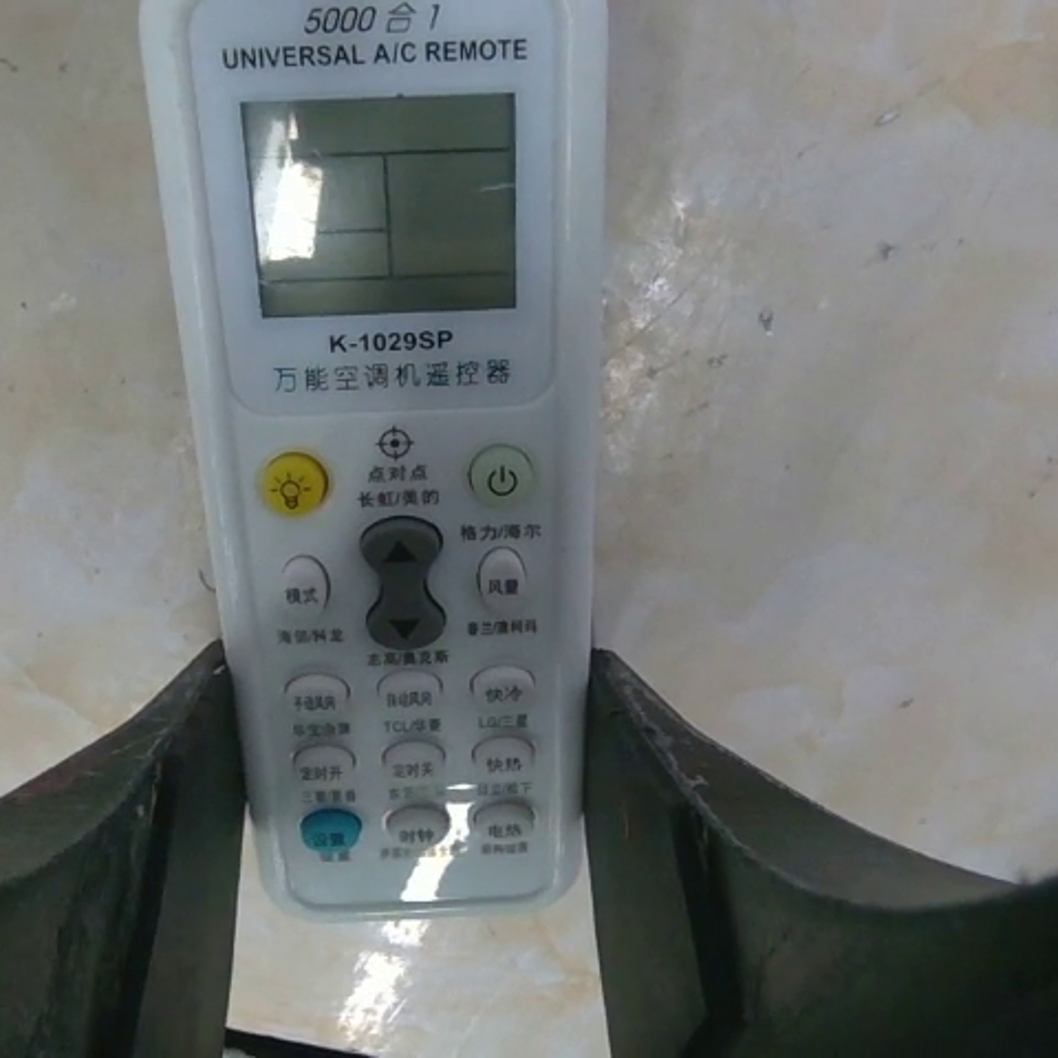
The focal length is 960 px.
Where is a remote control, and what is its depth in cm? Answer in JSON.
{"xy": [382, 131], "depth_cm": 10.0}
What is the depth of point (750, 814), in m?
0.084
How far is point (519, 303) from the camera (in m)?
0.108
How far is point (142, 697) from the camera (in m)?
0.154
